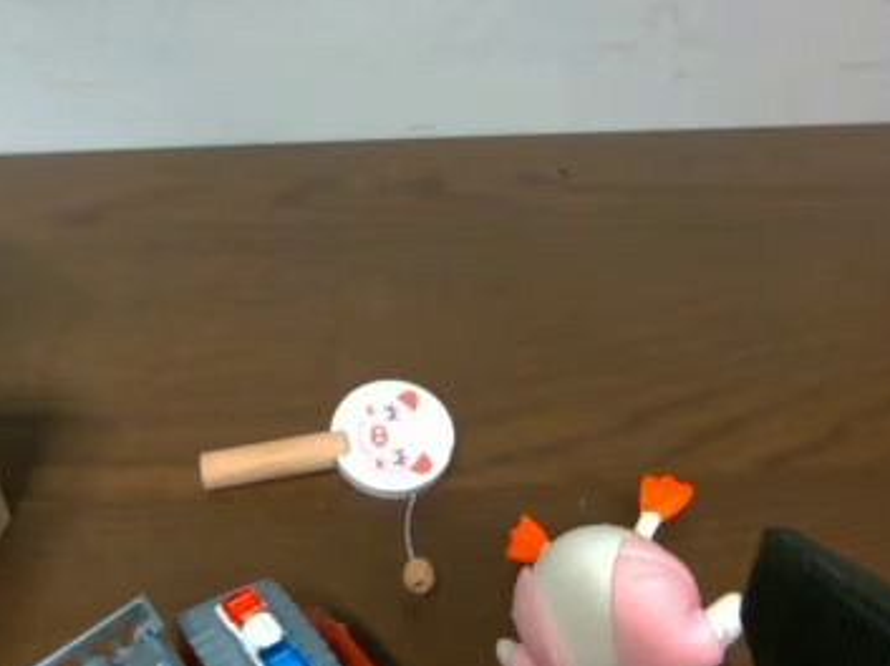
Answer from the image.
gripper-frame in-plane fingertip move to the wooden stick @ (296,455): left by 22 millimetres, down by 125 millimetres
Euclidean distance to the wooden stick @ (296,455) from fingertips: 234 millimetres
